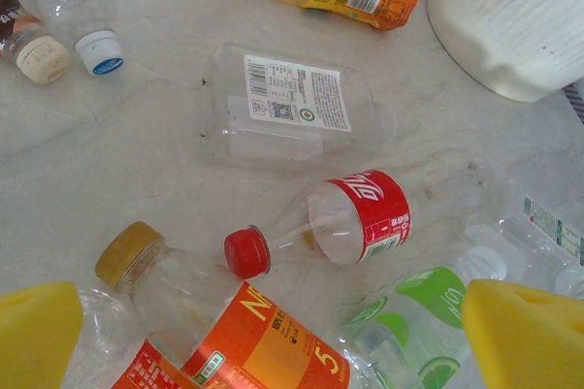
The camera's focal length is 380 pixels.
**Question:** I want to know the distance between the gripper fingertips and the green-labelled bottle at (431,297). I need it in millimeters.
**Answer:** 196 millimetres

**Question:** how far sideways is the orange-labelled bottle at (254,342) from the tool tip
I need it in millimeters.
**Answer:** Left 7 millimetres

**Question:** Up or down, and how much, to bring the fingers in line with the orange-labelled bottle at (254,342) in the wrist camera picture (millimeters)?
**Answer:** Down 98 millimetres

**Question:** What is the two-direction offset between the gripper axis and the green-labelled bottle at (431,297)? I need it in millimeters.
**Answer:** Right 106 millimetres, down 119 millimetres

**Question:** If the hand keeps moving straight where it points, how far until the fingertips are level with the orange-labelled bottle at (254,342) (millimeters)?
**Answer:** 65 millimetres

